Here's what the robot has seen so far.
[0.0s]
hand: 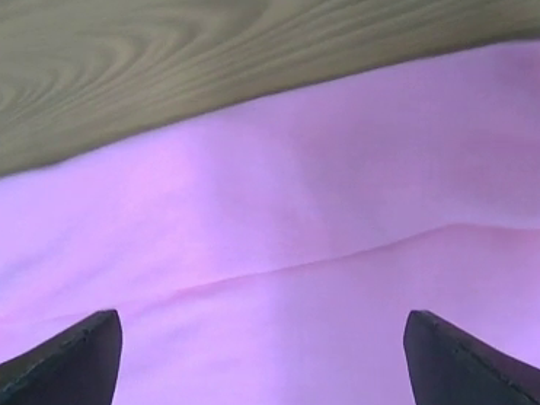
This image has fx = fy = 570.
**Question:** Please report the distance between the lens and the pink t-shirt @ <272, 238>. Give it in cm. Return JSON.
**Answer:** {"result_cm": 28.5}

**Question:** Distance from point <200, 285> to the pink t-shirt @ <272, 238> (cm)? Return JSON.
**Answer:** {"result_cm": 5.3}

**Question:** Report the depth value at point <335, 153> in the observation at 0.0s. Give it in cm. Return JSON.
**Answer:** {"result_cm": 26.4}

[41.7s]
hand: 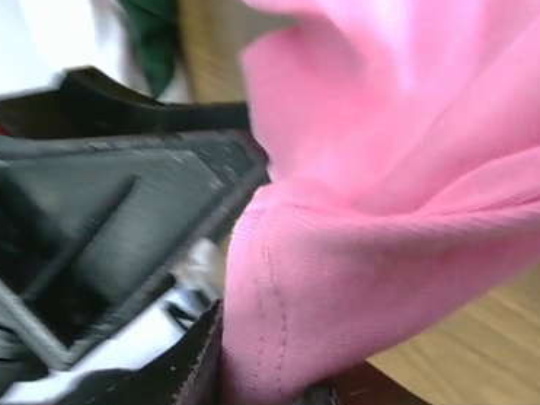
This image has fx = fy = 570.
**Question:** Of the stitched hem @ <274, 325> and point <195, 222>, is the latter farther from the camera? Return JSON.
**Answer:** {"result": true}

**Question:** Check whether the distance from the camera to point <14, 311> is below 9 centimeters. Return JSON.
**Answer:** {"result": false}

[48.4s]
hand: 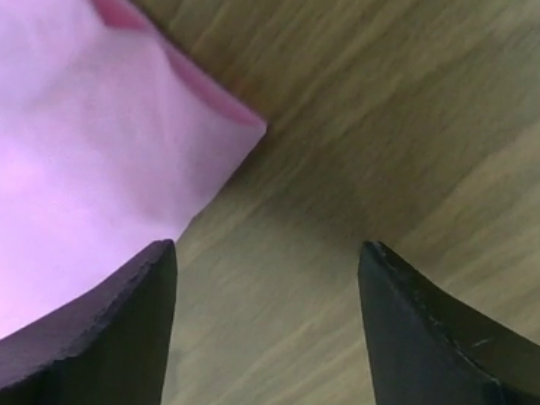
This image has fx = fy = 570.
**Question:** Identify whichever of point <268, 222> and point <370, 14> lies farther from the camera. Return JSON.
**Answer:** {"result": "point <268, 222>"}

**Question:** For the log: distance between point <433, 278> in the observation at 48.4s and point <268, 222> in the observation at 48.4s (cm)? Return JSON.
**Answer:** {"result_cm": 4.7}

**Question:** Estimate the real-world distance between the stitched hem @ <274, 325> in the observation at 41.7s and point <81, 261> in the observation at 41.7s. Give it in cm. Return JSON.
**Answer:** {"result_cm": 8.3}

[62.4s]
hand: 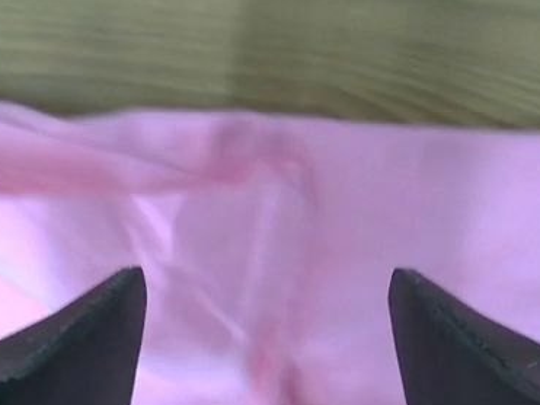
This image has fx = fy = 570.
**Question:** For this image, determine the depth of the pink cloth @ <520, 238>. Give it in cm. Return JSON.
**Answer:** {"result_cm": 19.1}

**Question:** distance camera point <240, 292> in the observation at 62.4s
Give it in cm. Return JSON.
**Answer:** {"result_cm": 21.2}

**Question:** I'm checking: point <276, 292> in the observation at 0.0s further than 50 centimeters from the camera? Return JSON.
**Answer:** {"result": false}

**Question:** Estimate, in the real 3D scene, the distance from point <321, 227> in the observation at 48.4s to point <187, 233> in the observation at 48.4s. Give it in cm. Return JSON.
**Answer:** {"result_cm": 4.3}

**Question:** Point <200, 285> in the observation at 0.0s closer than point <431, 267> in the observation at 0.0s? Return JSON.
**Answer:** {"result": false}

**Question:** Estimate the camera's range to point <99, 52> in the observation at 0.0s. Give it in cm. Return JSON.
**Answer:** {"result_cm": 31.7}

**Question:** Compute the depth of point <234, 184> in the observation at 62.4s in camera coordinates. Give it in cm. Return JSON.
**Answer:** {"result_cm": 20.9}

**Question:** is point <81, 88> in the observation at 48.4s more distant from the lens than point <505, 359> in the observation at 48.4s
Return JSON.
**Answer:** {"result": true}

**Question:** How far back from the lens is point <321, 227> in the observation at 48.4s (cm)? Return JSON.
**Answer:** {"result_cm": 14.8}

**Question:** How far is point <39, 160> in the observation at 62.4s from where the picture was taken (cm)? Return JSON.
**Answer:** {"result_cm": 21.9}

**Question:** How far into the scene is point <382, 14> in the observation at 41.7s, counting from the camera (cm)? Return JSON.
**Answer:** {"result_cm": 17.2}

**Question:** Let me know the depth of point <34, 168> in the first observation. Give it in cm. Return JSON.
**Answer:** {"result_cm": 35.3}

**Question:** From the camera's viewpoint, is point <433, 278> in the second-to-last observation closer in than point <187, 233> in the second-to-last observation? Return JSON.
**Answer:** {"result": true}

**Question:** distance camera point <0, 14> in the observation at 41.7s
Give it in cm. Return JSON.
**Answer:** {"result_cm": 50.3}

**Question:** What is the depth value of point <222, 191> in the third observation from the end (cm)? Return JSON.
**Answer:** {"result_cm": 15.2}

